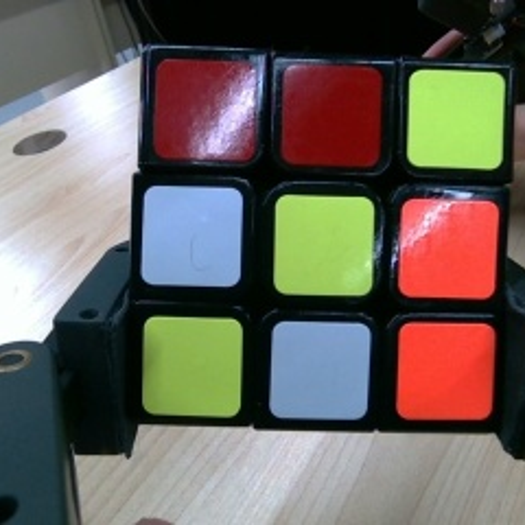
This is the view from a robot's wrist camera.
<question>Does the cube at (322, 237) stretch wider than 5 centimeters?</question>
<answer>Yes.</answer>
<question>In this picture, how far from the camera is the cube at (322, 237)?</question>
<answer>Roughly 7.9 centimeters.</answer>
